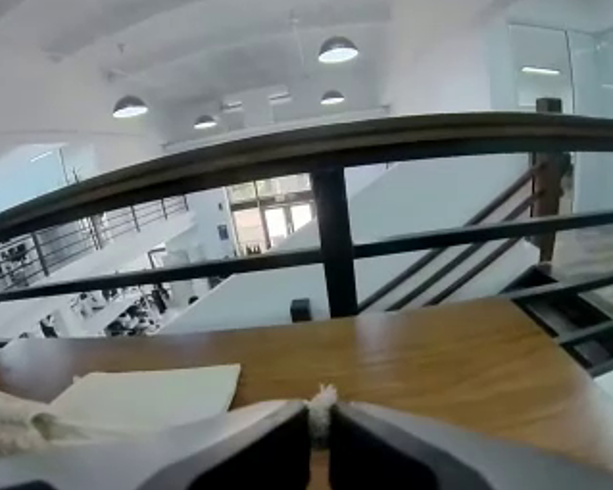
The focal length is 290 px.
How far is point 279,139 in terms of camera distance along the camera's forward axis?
0.487 meters

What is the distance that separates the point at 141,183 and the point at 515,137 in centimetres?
72.2

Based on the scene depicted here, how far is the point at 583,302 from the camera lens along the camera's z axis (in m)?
1.396

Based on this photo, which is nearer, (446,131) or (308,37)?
(446,131)

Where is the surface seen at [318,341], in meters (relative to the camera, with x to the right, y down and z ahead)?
(0.015, 0.129, 0.375)

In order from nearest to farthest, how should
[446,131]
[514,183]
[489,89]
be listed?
1. [446,131]
2. [514,183]
3. [489,89]

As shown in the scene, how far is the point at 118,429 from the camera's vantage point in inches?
9.70

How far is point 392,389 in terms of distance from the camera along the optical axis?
0.270m

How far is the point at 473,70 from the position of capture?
2.657m

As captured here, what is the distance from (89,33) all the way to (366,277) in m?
4.980

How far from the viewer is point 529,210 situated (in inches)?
78.42

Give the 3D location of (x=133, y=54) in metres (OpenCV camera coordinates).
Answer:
(-2.849, -3.127, 3.915)

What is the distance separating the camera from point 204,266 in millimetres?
592

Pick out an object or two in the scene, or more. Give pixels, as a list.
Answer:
- frayed tuft (321, 398)

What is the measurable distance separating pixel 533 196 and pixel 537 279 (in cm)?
65.5

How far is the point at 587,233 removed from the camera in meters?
2.352

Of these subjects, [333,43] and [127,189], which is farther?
[333,43]

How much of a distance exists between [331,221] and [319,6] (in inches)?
189.50
